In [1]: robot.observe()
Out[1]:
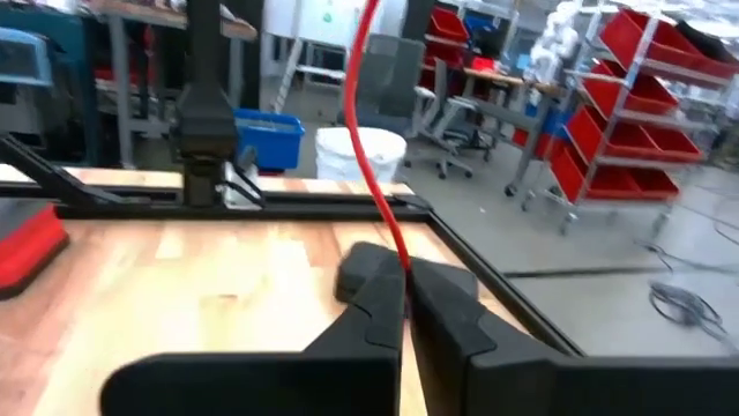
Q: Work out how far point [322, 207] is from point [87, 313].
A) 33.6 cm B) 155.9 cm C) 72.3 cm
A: A)
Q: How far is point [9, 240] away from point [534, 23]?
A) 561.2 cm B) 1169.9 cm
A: A)
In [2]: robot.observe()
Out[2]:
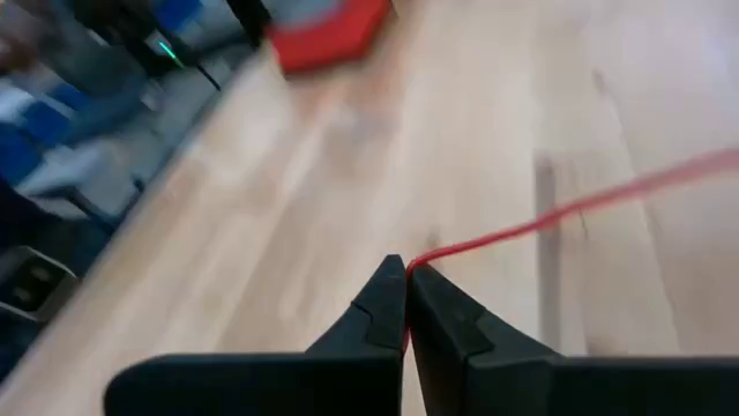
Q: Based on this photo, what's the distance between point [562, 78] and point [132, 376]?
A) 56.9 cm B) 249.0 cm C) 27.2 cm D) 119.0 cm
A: C)
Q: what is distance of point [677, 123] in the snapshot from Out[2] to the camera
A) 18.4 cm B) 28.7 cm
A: A)
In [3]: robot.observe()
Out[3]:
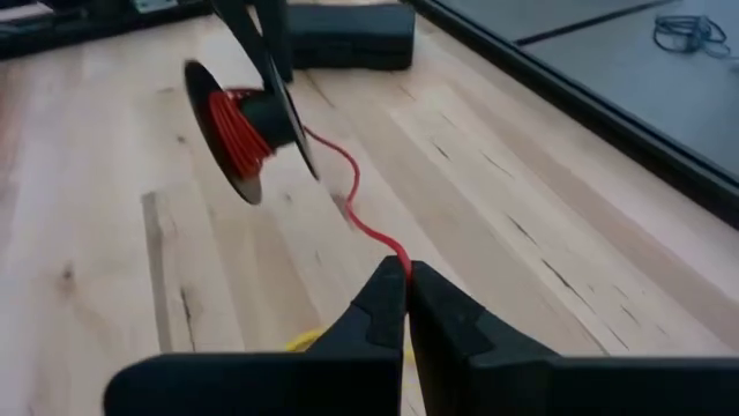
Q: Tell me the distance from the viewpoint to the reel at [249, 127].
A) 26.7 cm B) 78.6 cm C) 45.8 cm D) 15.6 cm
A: D)
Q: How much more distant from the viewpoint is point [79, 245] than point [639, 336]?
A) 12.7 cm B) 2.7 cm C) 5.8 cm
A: C)
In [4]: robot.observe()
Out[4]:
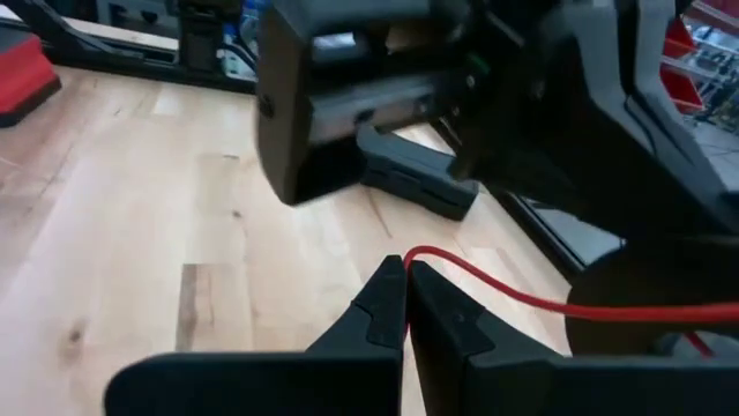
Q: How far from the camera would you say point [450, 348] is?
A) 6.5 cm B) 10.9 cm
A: A)
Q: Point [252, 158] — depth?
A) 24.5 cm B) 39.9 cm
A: B)
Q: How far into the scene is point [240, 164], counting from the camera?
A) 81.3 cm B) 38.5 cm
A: B)
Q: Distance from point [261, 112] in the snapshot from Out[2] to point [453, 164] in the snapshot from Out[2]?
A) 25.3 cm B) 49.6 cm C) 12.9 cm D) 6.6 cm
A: A)
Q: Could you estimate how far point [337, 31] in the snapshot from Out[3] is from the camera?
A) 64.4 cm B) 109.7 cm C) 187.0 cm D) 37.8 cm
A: D)
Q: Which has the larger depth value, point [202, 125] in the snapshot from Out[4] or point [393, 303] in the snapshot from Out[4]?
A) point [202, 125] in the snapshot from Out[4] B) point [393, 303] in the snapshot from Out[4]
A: A)
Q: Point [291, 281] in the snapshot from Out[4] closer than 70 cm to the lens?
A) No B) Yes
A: B)
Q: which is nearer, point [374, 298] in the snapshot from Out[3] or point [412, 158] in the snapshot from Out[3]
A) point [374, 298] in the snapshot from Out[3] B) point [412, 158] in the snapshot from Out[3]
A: A)
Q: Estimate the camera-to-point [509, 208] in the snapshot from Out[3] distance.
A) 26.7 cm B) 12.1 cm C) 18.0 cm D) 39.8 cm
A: A)
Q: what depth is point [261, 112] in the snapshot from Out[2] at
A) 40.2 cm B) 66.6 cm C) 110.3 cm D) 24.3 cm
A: A)
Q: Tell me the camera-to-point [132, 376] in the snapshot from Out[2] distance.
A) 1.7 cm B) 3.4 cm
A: B)
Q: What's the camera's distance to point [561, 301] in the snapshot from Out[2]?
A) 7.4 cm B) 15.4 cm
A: B)
